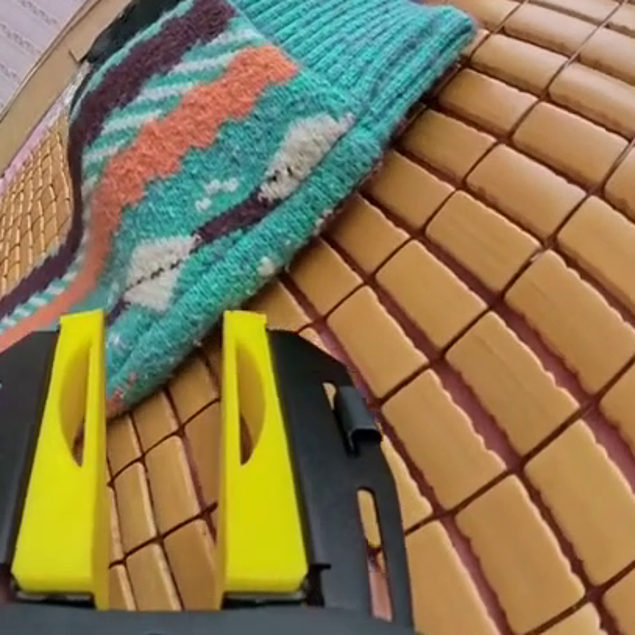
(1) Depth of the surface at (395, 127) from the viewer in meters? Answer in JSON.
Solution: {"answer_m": 0.176}
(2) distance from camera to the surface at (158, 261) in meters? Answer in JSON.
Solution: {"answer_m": 0.187}
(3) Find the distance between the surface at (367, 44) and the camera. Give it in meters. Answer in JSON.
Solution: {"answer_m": 0.174}
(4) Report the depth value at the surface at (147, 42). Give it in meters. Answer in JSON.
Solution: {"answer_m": 0.186}
